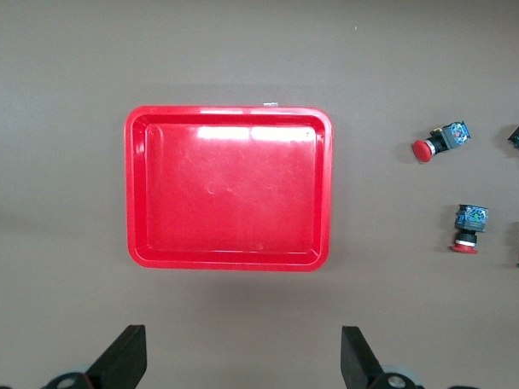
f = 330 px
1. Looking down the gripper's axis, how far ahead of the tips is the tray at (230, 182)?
16.2 in
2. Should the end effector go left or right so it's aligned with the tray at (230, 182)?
left
